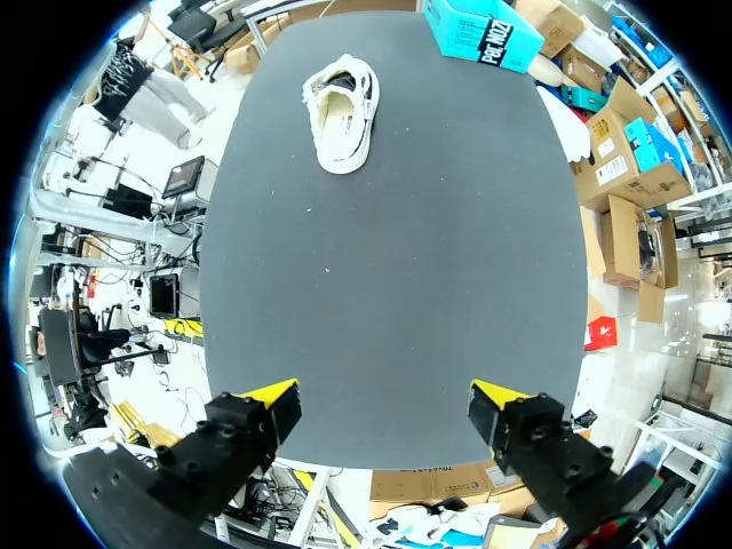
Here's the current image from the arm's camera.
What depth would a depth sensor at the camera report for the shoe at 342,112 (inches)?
12.2 inches

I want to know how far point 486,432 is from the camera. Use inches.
2.9 inches

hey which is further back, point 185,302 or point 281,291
point 185,302

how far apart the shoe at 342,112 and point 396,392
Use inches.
17.7 inches

